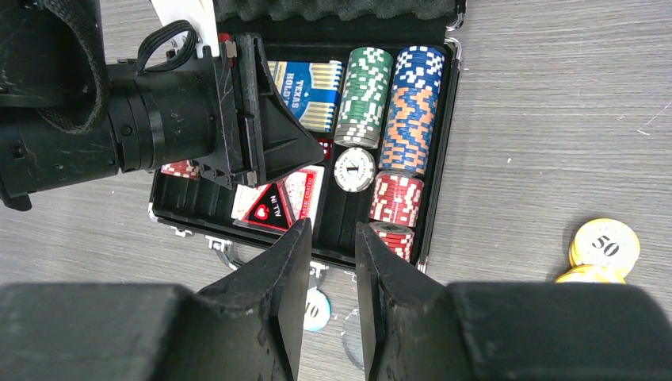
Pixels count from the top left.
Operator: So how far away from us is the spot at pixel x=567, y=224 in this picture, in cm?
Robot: 27 cm.
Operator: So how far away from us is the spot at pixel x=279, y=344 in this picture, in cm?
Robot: 8 cm.
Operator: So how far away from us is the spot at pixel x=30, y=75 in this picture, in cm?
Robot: 13 cm.
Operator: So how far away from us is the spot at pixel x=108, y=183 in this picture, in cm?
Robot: 44 cm.
